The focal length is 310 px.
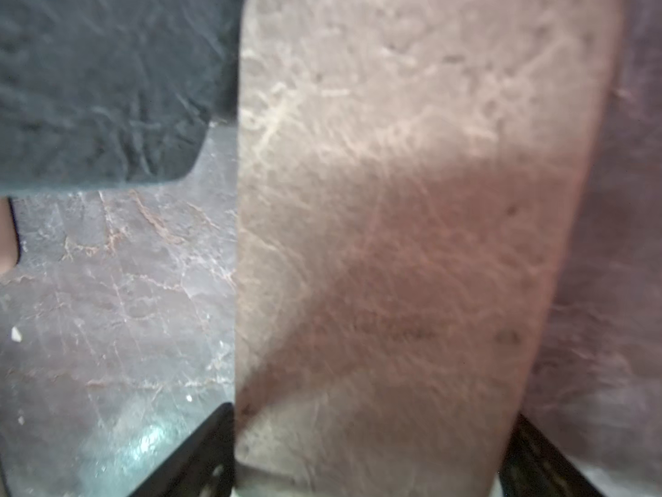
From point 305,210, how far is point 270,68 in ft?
0.086

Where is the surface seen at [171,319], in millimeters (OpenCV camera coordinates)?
(-68, 29, 141)

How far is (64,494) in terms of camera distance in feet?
0.732

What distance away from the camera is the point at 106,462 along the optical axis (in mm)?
192

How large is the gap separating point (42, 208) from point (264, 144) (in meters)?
0.154

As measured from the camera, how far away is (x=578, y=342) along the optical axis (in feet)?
0.250

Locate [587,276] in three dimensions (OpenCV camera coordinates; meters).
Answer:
(0.066, 0.007, 0.072)

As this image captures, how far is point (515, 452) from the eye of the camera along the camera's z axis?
0.257 feet

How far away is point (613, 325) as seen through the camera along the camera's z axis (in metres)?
0.072

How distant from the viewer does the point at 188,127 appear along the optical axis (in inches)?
3.15

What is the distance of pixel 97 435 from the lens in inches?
7.41

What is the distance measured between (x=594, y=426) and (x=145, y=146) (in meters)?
0.134

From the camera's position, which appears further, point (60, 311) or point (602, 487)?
point (60, 311)

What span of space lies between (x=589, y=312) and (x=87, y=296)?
20.5 centimetres

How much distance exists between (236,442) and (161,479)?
0.057ft

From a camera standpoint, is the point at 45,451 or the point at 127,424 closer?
the point at 127,424

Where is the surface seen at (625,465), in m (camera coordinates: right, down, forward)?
(0.083, 0.057, 0.077)

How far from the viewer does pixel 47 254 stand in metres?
0.167

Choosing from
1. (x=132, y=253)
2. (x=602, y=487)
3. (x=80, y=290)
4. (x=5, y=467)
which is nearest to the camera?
(x=602, y=487)

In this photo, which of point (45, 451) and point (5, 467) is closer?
point (45, 451)

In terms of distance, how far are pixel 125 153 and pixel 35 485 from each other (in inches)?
11.37

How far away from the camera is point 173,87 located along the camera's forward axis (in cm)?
7.1

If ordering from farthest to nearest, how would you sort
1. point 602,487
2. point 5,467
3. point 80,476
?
point 5,467, point 80,476, point 602,487
